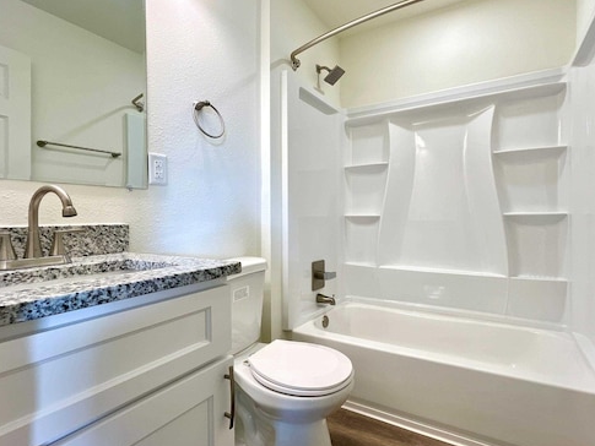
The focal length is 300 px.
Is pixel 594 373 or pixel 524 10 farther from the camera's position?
pixel 524 10

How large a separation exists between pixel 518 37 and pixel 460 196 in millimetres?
1085

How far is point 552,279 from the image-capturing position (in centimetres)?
176

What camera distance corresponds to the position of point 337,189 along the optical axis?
8.05ft

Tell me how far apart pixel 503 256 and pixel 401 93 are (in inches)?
54.8

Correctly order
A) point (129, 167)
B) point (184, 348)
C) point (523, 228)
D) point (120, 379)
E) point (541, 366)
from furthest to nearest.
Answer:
point (523, 228)
point (541, 366)
point (129, 167)
point (184, 348)
point (120, 379)

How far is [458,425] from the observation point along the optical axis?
138cm

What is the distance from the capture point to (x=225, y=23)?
1558 millimetres

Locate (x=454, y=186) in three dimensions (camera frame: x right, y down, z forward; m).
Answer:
(1.15, -0.27, 2.10)

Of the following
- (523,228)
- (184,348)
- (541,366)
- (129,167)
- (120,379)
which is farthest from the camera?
(523,228)

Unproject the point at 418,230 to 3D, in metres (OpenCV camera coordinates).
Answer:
(0.94, 0.06, 2.24)

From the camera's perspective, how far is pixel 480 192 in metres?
1.98

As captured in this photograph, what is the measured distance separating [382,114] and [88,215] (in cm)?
201

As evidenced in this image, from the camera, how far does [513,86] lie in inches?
70.6

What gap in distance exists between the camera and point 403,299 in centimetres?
227

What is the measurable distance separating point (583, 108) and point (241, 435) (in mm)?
2308

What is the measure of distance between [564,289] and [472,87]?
4.58 ft

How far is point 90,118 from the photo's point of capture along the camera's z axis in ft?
3.65

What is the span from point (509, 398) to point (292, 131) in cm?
172

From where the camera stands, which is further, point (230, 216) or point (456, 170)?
point (456, 170)

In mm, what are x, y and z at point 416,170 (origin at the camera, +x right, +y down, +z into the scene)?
(928, -405, 2255)

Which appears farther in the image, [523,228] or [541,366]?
[523,228]

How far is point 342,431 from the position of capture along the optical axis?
60.4 inches
